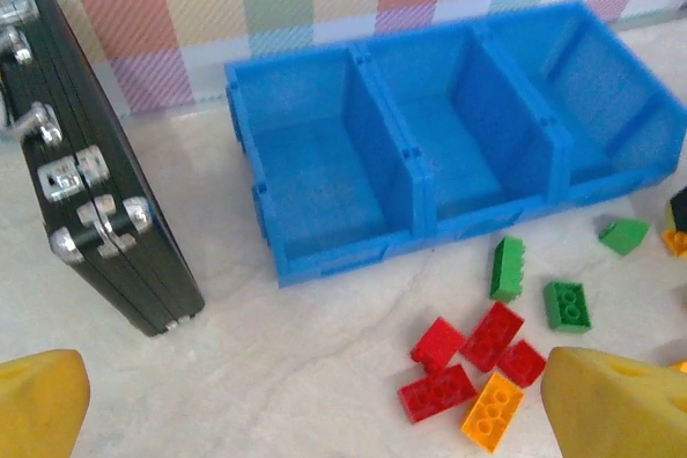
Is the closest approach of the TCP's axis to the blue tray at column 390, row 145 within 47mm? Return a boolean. false
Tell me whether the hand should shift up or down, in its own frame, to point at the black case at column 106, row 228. down
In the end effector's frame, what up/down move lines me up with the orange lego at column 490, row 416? 278mm down
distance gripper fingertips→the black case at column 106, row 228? 226mm
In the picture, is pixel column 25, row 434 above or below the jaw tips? below
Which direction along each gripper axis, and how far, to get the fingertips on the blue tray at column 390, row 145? 82mm to the right, 79mm down, 374mm forward
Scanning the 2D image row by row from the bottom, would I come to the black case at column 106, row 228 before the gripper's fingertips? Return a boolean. false
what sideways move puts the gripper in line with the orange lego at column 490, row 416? 161mm to the right
